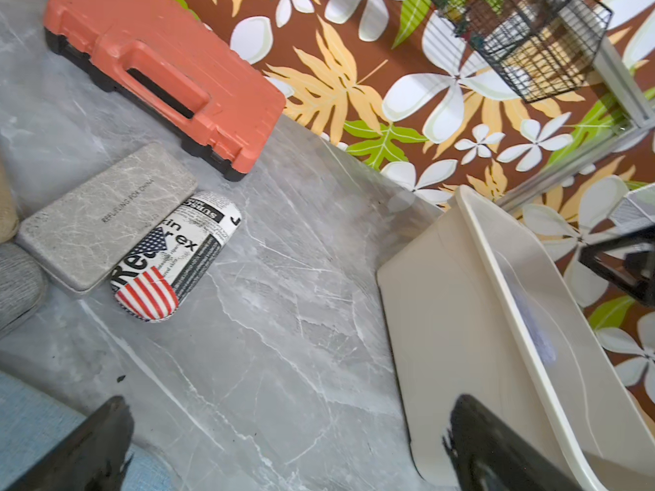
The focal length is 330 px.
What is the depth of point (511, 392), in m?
0.300
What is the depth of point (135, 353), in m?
0.274
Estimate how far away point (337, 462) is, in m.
0.327
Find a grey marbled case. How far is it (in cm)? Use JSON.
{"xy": [81, 234], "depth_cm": 26.6}
